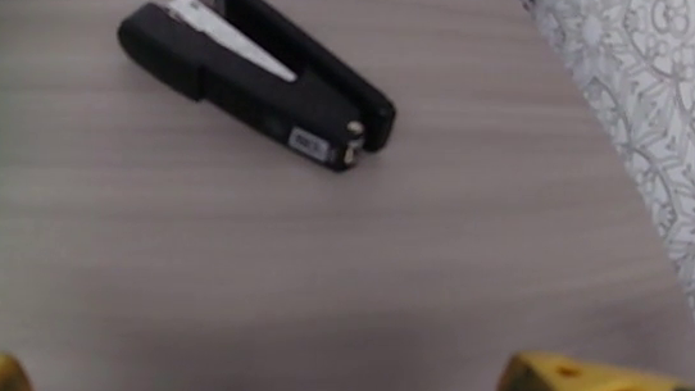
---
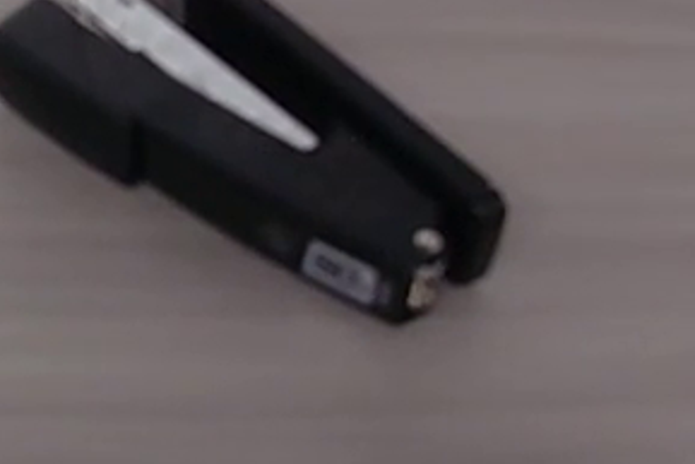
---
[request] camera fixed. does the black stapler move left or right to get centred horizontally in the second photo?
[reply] right
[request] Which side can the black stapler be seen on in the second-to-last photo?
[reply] left
